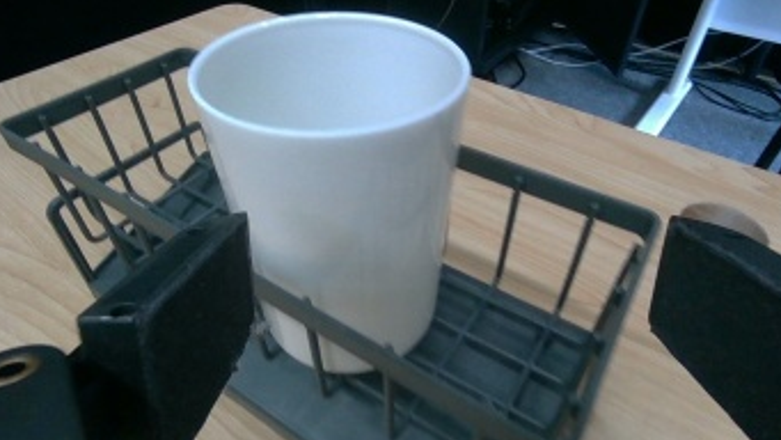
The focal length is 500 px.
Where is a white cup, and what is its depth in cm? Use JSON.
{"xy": [330, 90], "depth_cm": 16.8}
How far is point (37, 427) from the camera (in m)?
0.05
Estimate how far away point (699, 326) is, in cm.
8.0
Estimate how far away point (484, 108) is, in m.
0.41
